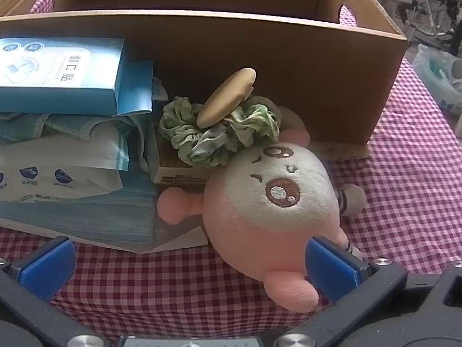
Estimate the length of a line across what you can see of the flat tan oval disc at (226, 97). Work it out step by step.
Actual size: about 4.9 cm
Edges: (197, 125), (255, 71)
Size in pixels = sqrt((255 - 197)^2 + (125 - 71)^2) = 79 px
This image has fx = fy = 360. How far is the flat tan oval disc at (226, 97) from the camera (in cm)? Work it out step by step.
Distance from the camera = focal length * actual size / size in pixels = 360 * 4.9 / 79 = 22.3 cm
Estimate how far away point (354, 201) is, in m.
0.252
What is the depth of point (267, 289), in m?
0.188
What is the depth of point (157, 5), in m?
0.502
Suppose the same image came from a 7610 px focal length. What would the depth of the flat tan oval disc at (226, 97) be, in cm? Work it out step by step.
Distance from the camera = focal length * actual size / size in pixels = 7610 * 4.9 / 79 = 472.0 cm
